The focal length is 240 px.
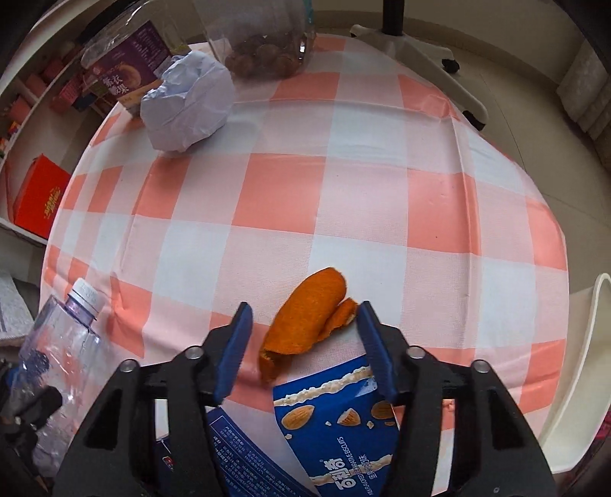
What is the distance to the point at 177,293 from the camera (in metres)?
0.143

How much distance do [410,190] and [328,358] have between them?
114 mm

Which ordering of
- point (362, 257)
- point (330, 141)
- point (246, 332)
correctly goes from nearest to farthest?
point (246, 332), point (362, 257), point (330, 141)

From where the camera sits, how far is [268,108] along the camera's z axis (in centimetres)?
17.5

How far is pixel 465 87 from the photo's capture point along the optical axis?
0.489m

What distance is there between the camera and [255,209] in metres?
0.151

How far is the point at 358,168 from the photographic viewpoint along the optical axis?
0.485 feet

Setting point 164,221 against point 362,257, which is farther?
point 164,221

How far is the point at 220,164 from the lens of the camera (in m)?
0.165

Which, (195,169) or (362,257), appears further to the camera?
(195,169)

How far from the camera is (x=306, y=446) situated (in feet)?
0.288

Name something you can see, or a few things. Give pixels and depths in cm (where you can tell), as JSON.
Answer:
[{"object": "orange peel", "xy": [306, 317], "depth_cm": 10.7}, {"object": "white bin", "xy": [573, 382]}, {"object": "blue biscuit box", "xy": [340, 424], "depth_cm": 8.9}]

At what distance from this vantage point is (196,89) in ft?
0.396

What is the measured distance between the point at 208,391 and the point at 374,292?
0.321ft

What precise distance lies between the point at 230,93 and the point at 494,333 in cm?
25.4

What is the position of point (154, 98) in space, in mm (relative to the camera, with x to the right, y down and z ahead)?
(-107, -107, 115)

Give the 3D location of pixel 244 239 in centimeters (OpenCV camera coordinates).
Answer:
(-3.8, -0.7, 14.6)

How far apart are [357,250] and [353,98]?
5.15 inches
